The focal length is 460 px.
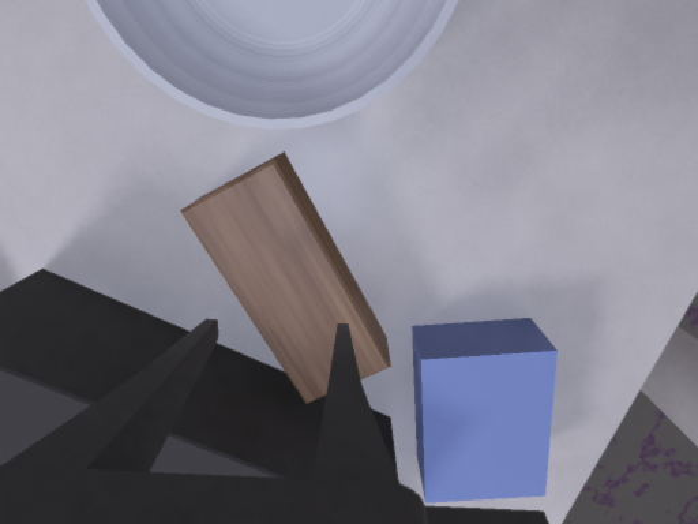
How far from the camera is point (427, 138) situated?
16.7 cm

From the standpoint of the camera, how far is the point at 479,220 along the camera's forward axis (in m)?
0.177

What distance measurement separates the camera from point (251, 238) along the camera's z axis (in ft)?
0.506

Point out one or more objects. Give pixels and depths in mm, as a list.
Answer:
- box (111,343): 165 mm
- block (288,273): 158 mm

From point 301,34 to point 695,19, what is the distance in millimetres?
132

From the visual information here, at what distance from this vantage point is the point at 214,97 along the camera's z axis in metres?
0.143

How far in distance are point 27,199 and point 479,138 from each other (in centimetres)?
17.1

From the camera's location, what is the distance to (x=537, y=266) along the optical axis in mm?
184

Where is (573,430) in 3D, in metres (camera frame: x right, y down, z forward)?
(0.103, 0.077, 0.210)

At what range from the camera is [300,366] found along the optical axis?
6.72 inches

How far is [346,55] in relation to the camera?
0.149 meters

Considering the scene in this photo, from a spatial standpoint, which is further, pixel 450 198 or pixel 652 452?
pixel 652 452

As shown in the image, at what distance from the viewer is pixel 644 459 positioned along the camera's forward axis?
1322mm

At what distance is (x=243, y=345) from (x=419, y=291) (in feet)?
0.256

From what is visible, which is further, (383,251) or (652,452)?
(652,452)

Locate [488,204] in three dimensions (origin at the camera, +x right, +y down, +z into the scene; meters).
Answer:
(0.053, -0.022, 0.175)

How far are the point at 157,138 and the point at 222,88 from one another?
0.124 ft

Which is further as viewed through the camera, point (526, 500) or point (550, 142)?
point (526, 500)
